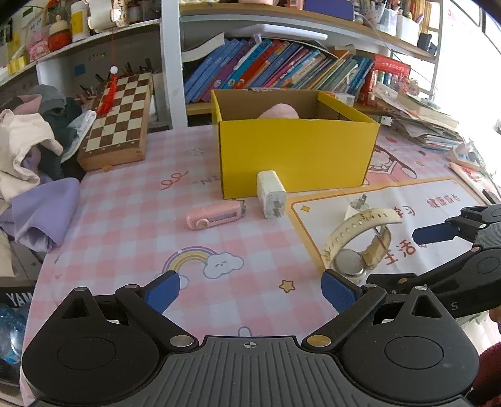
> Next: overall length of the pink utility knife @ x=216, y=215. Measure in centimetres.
7.5 cm
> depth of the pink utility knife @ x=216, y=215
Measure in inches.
11.3 in
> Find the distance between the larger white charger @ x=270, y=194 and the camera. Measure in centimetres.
28.6 cm
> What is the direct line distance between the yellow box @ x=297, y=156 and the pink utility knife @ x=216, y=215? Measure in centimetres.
13.7 cm
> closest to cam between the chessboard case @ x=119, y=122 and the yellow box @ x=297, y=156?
The yellow box
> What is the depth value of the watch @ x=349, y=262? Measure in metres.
0.237 m
